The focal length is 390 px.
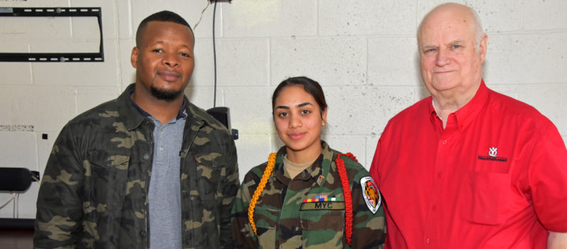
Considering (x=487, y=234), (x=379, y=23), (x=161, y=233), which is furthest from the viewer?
(x=379, y=23)

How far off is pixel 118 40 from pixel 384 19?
60.9 inches

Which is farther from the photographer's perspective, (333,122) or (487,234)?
(333,122)

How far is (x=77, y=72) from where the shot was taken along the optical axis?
7.70 feet

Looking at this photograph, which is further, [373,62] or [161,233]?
[373,62]

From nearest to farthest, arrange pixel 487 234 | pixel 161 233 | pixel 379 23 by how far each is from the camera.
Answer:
pixel 487 234, pixel 161 233, pixel 379 23

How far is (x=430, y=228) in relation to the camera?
4.33 feet

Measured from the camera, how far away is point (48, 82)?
2369mm

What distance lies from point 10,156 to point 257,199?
6.10ft

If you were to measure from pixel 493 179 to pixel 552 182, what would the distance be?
0.15 m

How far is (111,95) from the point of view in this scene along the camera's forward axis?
7.66ft

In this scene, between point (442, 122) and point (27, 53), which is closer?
point (442, 122)

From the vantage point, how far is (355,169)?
58.1 inches

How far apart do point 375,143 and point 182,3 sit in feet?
4.53

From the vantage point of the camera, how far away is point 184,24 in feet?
5.25

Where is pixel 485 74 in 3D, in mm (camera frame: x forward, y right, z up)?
(2115, 1099, 273)

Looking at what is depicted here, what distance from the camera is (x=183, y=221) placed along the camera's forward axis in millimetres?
1463

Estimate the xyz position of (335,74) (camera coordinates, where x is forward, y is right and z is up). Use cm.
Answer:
(220, 30, 28)

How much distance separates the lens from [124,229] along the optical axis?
55.7 inches

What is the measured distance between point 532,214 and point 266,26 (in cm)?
158

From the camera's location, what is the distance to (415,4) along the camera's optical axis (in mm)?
2123

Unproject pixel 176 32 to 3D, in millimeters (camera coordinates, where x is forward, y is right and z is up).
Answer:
(1535, -423, 362)

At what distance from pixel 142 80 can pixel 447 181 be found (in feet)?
3.89
